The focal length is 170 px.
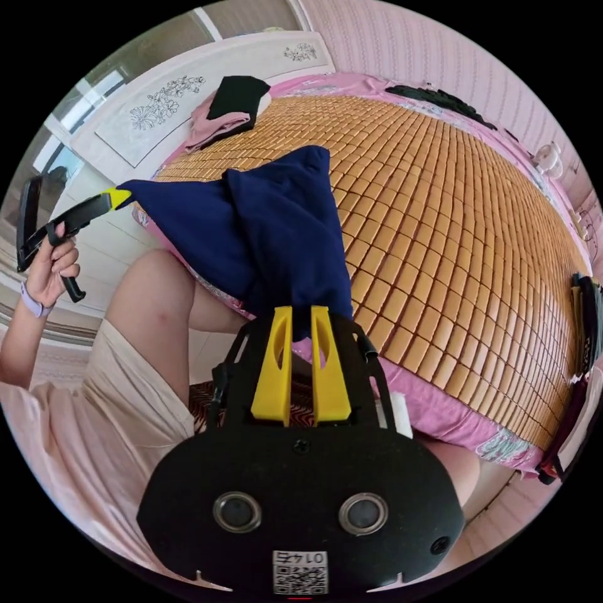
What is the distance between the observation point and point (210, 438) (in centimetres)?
4.4

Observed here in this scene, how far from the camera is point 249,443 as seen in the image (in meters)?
0.04

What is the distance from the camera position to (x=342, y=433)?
0.05 metres

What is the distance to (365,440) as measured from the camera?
4.4 centimetres

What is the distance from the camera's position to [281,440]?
45mm

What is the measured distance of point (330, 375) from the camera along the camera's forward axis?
0.234 feet

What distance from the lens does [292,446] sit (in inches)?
1.72
